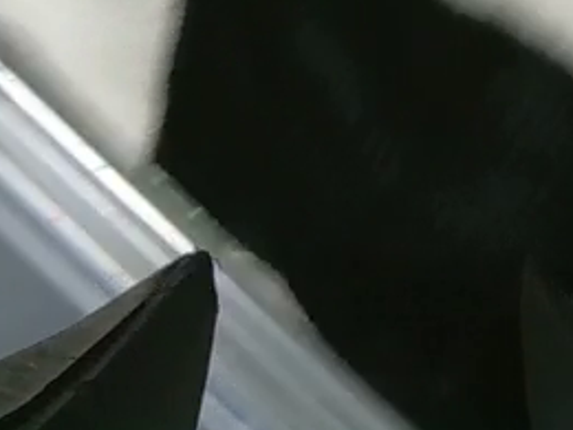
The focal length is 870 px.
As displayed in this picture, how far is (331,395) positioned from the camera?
33.4 centimetres

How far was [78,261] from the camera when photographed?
0.389 meters

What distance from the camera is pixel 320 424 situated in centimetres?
34.9

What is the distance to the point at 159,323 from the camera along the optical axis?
4.65 inches

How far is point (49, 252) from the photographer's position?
0.400 meters

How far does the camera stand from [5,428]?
3.18 inches

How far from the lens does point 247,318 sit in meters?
0.340
